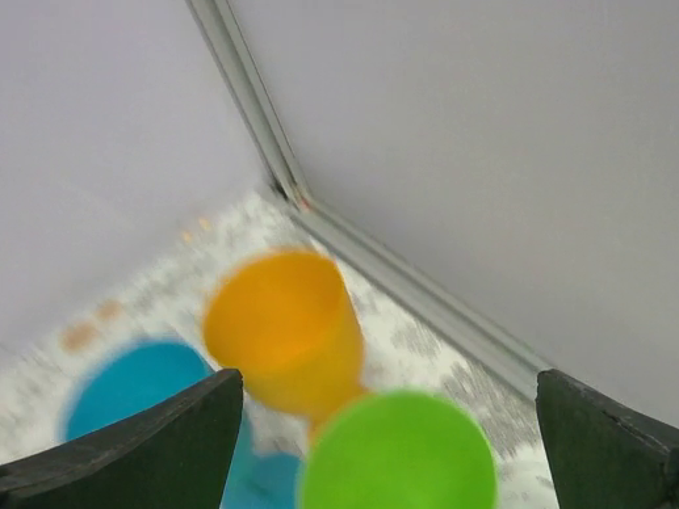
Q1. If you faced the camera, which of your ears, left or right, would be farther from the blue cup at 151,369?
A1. Left

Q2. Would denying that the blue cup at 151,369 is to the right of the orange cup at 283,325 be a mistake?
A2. No

